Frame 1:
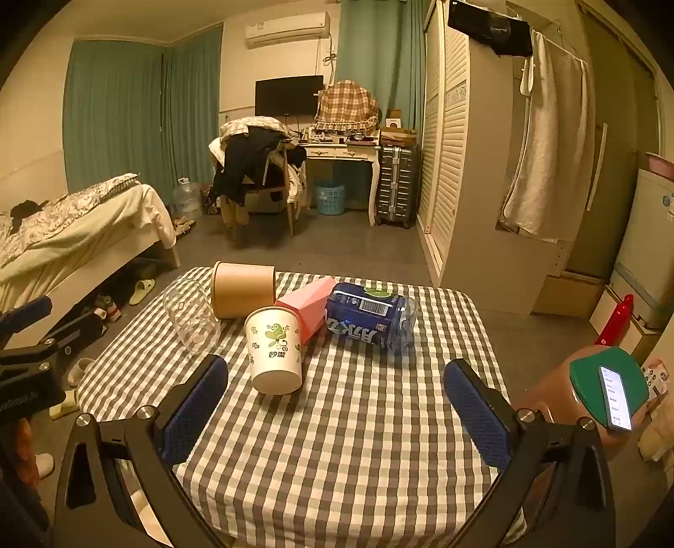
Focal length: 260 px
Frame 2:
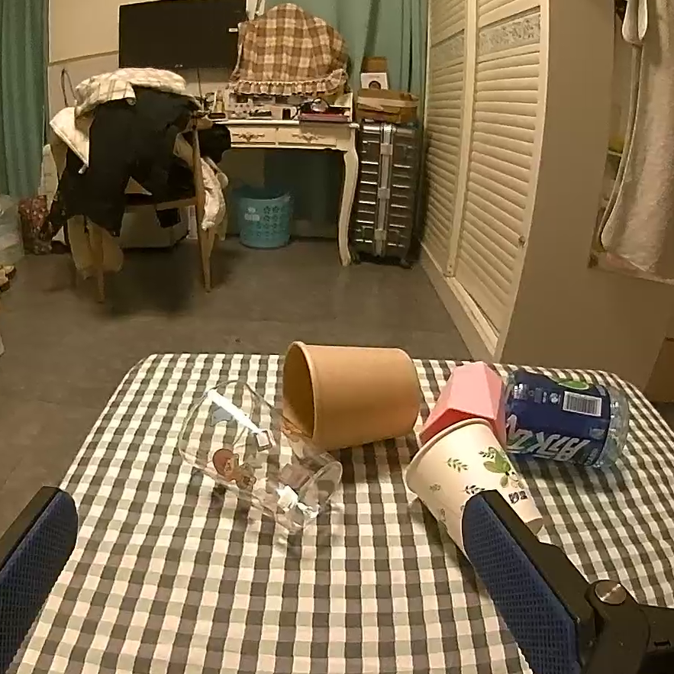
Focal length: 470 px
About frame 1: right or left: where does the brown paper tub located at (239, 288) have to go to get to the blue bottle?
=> Right
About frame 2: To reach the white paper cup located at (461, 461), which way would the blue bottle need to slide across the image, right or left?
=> Left
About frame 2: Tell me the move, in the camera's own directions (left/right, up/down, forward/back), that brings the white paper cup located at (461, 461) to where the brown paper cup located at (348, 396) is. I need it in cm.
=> 6.4 cm to the left; 3.7 cm up; 5.6 cm forward
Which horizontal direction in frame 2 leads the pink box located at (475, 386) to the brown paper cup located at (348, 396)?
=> Left
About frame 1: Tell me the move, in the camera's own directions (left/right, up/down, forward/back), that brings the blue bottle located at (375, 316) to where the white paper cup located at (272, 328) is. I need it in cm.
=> 11.3 cm to the left; 0.9 cm down; 3.2 cm back
